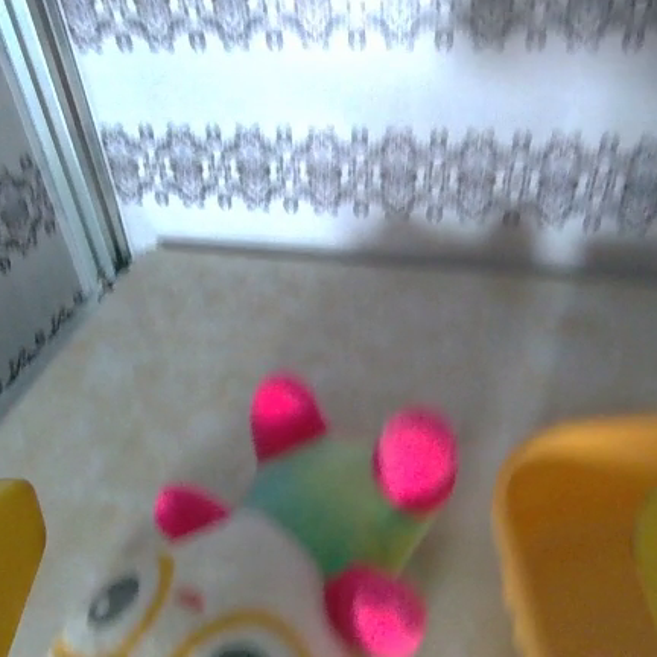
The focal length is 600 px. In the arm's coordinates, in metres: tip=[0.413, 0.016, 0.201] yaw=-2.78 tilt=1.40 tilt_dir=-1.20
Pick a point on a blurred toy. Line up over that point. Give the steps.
Blurred toy: at (312, 551)
Going straight down, the gripper lands: below the picture
Offset right in the picture ≈ -0.013 m
Offset up in the picture ≈ 0.075 m
Picture right, in the arm's axes = (cos(yaw), sin(yaw)) = (cos(-2.78), sin(-2.78)) = (-0.935, -0.354)
Picture up, in the arm's axes = (-sin(yaw), cos(yaw)) = (0.354, -0.935)
Move = offset right × picture right + offset up × picture up = -0.013 × (-0.935, -0.354) + 0.075 × (0.354, -0.935) = (0.039, -0.066) m
Target = tip + move = (0.413, 0.016) + (0.039, -0.066) = (0.452, -0.050) m
Distance to move = √(0.039² + (-0.066)²) = 0.077 m
Lined up to begin with (within 0.02 m)? 0.077 ≥ 0.02, so no
